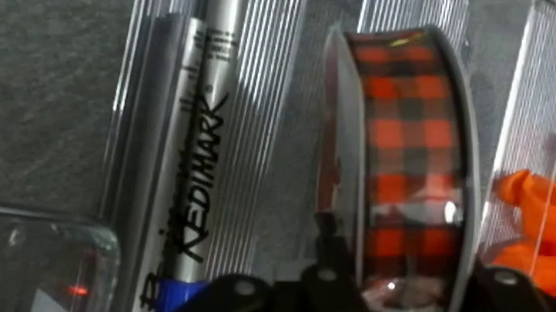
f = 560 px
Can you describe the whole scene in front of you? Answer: Clear, ridged plastic pieces sit on a dark grey surface, with silver markers on the left, one of them with a blue end. To their right is a spool of red and black checked ribbon, with dark gripper parts close by at the bottom edge. Something bright orange and crumpled shows at the far right, and a clear plastic piece with a rounded corner is at the lower left.
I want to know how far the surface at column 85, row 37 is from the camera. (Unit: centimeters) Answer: 20.1 cm
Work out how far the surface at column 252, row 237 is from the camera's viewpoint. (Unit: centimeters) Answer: 26.3 cm
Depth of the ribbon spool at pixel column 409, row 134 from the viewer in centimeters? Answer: 13.7 cm
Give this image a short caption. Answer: A spool of plaid ribbon beside silver markers in clear, ridged plastic.
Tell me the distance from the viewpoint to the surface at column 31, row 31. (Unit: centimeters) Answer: 18.8 cm
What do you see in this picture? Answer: A spool of red and black checked ribbon, silver markers with black lettering, and something bright orange are seen among clear plastic pieces on a dark grey surface.
